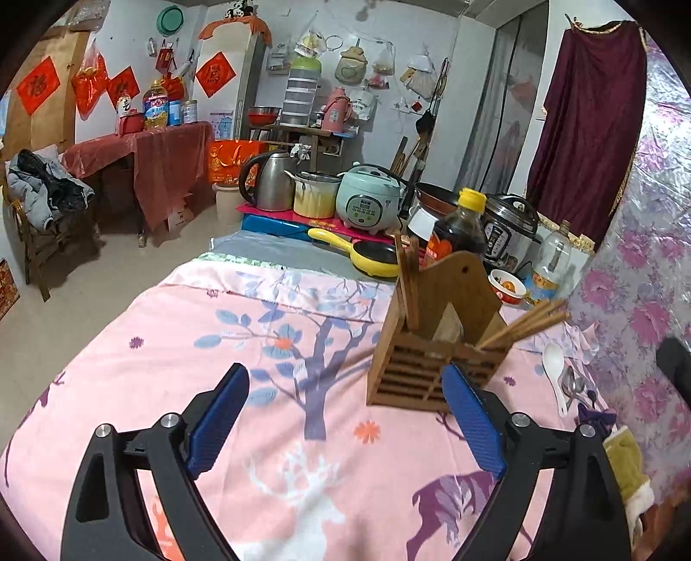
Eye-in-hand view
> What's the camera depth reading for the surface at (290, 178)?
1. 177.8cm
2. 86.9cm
2.
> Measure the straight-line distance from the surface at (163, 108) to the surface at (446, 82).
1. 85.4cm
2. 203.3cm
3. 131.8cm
2.
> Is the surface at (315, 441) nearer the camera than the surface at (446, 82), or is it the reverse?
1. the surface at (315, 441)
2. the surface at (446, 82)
1.
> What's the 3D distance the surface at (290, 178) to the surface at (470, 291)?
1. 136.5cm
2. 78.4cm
2.
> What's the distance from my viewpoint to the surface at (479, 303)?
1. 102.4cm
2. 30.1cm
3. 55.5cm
2.
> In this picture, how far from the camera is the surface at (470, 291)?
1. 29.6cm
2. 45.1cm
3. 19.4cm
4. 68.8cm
1.
